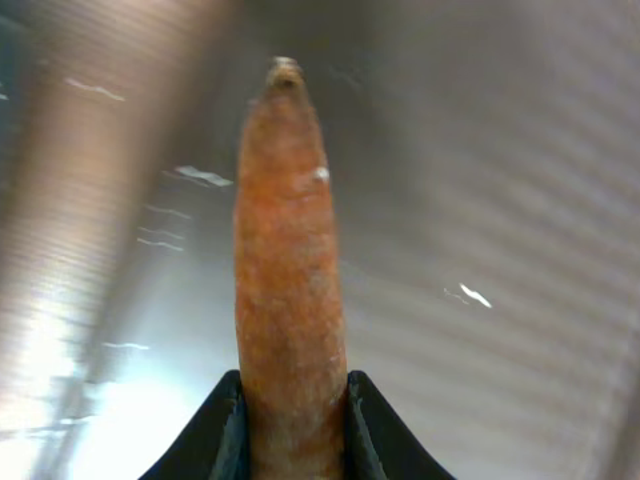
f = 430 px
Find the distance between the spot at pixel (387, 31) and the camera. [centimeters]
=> Roughly 19.9 centimeters.
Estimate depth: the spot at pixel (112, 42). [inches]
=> Roughly 6.5 inches from the viewpoint.
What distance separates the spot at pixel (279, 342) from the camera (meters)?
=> Its depth is about 0.079 meters.
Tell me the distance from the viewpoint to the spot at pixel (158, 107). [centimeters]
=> The depth is 17.2 centimeters.
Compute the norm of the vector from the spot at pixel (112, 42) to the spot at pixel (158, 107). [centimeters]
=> Roughly 3.0 centimeters in a straight line.
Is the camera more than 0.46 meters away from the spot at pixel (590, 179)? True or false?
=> false
